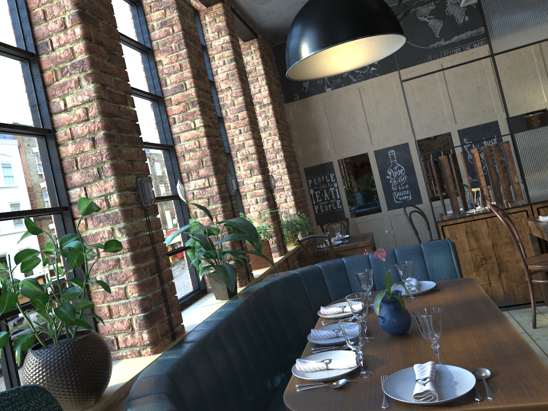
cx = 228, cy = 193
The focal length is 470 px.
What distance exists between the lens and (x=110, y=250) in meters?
1.75

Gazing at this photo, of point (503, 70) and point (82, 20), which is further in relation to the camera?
point (503, 70)

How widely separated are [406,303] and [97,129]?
5.71 feet

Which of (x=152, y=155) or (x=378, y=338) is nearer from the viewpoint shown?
(x=378, y=338)

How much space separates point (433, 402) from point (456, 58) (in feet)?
17.0

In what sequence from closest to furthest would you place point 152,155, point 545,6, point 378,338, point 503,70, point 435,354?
point 435,354 → point 378,338 → point 152,155 → point 545,6 → point 503,70

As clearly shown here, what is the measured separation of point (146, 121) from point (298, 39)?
4.40 feet

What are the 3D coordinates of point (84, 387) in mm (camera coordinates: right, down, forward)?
(-444, 598, 1454)

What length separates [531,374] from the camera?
1.38 m

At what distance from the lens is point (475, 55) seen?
548 centimetres

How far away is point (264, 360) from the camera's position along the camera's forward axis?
8.07 feet

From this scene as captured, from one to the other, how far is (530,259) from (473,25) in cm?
316

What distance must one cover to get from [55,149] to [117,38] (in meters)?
0.62

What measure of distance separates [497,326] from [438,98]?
4389 mm

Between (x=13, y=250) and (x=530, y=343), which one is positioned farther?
(x=530, y=343)

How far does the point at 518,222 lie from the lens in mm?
3859

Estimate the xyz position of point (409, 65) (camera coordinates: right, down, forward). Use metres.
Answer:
(2.18, -1.56, 5.72)

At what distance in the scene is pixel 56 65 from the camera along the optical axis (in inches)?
80.0

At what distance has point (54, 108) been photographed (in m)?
2.04

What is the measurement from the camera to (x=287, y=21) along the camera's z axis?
18.0 feet

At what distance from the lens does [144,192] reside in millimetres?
2071

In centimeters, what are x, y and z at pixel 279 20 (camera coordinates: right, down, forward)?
(57, -198, 539)

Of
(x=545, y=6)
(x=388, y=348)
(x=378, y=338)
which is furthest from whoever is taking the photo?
(x=545, y=6)
